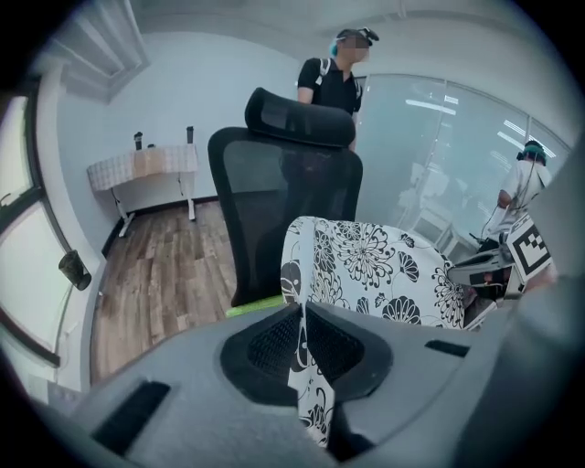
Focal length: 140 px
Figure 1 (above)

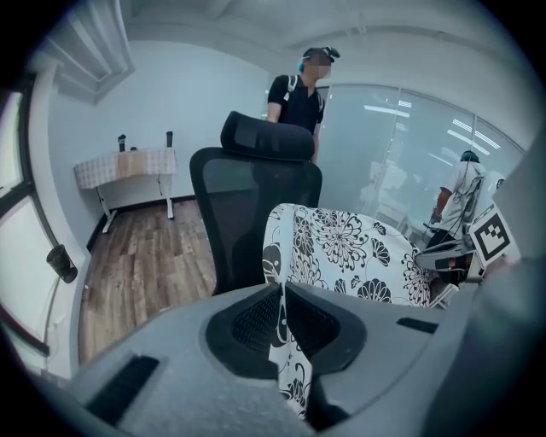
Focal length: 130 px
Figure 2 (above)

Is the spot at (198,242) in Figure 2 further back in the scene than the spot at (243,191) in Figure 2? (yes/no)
yes
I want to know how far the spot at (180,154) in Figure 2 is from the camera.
The depth is 58.1 inches.
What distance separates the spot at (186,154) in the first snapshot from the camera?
The camera is 41.8 inches from the spot at (186,154) in the first snapshot.
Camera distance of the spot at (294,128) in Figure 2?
Estimated at 17.6 inches.
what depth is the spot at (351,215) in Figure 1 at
It's roughly 19.8 inches from the lens.
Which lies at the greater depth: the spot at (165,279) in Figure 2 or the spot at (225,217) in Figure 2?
The more distant is the spot at (165,279) in Figure 2.
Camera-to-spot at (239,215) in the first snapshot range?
Depth: 13.3 inches.
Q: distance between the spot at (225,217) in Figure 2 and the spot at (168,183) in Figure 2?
The distance is about 70.8 inches.
